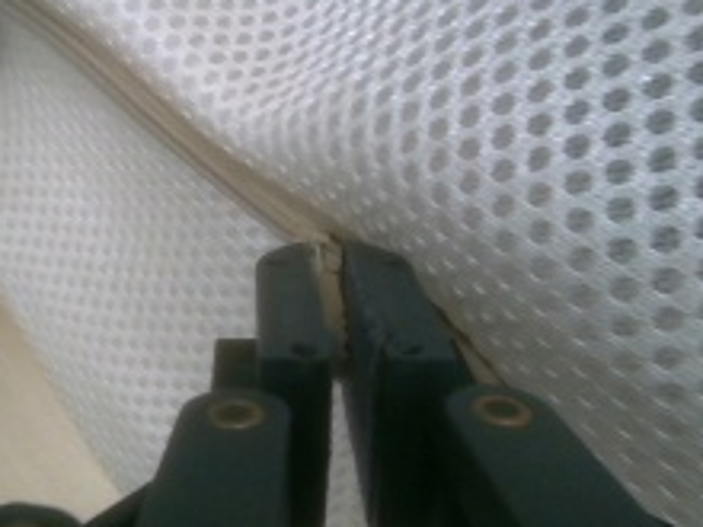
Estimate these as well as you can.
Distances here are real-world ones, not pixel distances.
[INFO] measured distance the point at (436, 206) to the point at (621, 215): 2.5 cm
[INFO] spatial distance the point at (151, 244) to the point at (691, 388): 9.3 cm
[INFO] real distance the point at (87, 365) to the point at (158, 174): 4.5 cm
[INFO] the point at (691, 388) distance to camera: 10.3 cm
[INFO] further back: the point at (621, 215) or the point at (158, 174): The point at (158, 174)
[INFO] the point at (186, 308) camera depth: 13.0 cm
